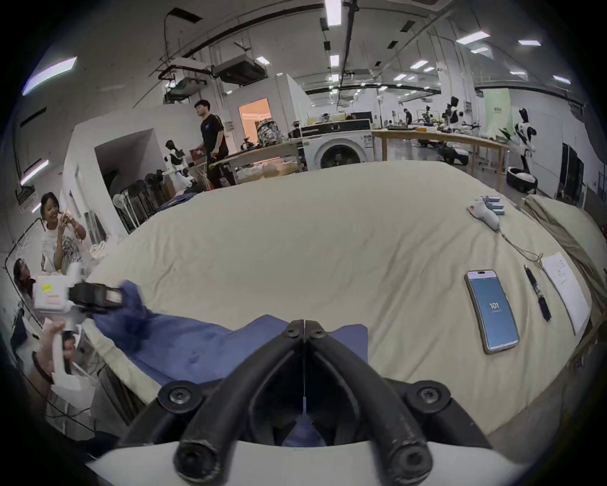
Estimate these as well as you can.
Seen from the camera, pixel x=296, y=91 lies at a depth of 513 centimetres.
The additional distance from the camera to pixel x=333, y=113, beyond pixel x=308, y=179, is 546 centimetres.
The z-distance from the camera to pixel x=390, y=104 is 535 centimetres.
